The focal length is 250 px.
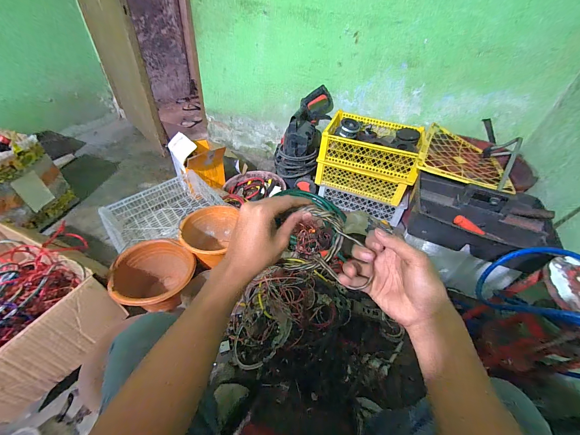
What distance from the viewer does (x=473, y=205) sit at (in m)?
0.76

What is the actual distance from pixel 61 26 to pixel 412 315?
217.0cm

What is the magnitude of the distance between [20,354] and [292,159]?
3.594ft

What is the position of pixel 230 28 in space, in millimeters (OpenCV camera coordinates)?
(-290, -925, 1203)

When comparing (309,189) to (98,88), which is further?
(98,88)

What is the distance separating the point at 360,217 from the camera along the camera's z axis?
0.95m

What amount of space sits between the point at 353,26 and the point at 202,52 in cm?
77.7

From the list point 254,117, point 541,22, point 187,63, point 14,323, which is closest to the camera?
point 14,323

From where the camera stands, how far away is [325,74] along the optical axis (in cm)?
116.6

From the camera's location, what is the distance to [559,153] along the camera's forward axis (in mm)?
827

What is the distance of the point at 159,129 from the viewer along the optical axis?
1415mm

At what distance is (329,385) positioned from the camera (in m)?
0.69

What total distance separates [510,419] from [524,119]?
1160 mm

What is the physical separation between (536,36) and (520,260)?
2.557 ft

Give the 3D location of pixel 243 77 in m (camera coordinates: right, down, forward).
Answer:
(-0.251, -0.761, 1.341)

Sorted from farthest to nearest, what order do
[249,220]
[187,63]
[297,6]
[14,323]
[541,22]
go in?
1. [187,63]
2. [297,6]
3. [541,22]
4. [14,323]
5. [249,220]

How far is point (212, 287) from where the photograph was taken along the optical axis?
0.31 metres

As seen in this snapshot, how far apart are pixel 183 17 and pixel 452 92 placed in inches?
81.61

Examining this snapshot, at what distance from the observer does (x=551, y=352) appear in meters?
0.57

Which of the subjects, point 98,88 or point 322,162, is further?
point 98,88

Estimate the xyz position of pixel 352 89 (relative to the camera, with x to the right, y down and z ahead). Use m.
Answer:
(0.299, -0.609, 1.175)

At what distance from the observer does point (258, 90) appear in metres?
1.36

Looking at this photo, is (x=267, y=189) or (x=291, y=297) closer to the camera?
(x=291, y=297)
